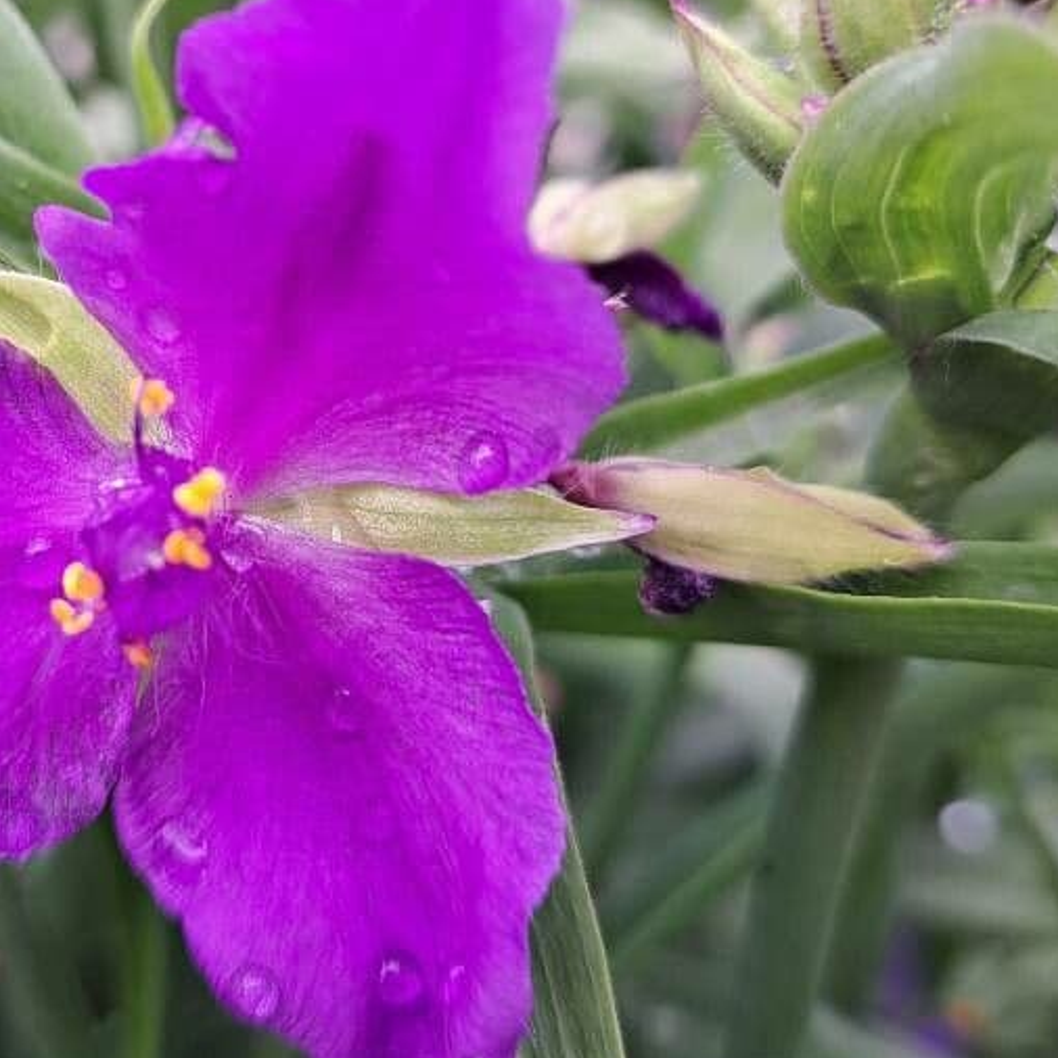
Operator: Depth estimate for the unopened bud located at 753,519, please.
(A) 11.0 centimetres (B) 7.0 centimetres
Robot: (A) 11.0 centimetres
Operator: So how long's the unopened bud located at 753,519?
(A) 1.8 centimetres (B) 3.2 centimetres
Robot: (A) 1.8 centimetres
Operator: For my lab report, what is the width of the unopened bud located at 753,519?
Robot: 0.5 centimetres.
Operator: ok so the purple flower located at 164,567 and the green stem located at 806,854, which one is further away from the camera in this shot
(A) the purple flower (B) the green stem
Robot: (B) the green stem
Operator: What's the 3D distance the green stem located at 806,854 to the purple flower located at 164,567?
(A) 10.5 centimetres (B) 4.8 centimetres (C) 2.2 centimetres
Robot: (B) 4.8 centimetres
